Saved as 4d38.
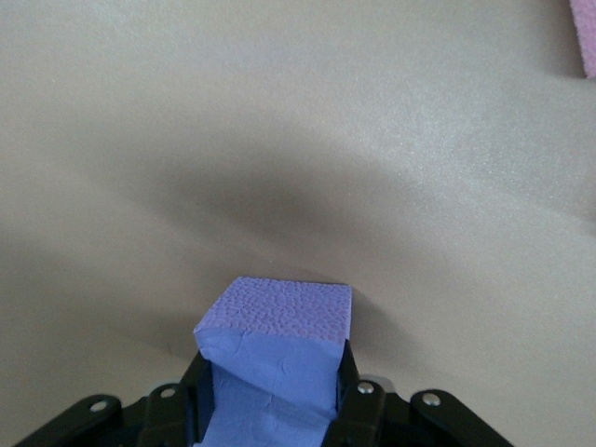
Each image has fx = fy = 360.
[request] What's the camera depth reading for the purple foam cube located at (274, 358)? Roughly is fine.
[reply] 5 in.
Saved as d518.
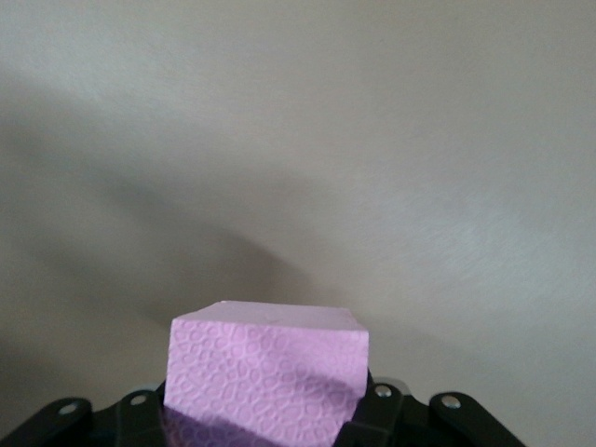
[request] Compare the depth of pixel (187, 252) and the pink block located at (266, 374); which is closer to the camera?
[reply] The pink block located at (266, 374).
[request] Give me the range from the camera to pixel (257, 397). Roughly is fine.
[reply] 4 in.
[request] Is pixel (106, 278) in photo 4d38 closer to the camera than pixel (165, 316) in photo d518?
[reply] Yes.
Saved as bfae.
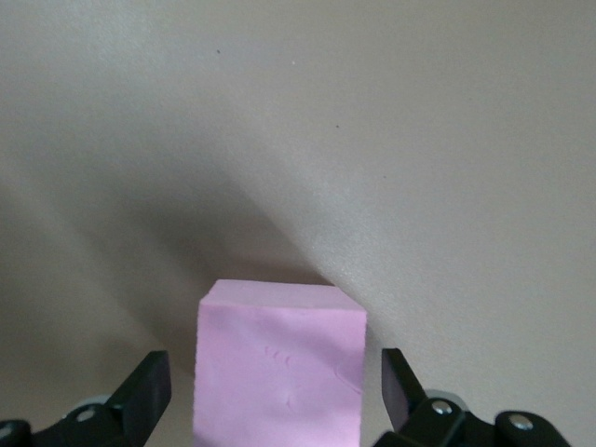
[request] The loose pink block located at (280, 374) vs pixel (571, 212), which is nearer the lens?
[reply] The loose pink block located at (280, 374).
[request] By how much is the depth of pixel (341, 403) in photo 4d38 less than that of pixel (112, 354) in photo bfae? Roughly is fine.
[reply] 3 in.
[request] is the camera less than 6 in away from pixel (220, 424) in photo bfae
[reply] Yes.
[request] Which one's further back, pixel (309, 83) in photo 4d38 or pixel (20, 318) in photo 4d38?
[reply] Pixel (20, 318) in photo 4d38.
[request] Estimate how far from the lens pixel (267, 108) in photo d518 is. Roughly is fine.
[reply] 9 in.
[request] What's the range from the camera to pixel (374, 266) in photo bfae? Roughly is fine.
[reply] 8 in.
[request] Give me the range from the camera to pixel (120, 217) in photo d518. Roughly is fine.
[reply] 10 in.
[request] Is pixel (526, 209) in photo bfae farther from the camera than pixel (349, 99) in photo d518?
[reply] No.
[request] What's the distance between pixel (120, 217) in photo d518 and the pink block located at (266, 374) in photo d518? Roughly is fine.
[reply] 7 in.
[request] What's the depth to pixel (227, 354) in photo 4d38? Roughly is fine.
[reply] 5 in.
